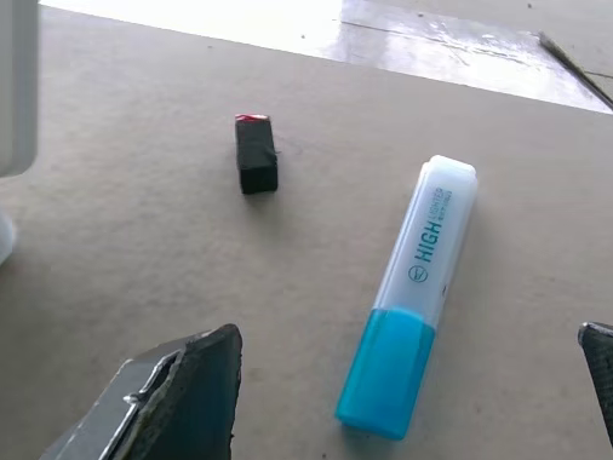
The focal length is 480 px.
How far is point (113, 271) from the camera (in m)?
0.167
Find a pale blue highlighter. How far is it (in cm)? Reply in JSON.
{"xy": [381, 390], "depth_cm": 14.2}
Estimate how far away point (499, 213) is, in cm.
19.9
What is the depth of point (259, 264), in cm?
17.5
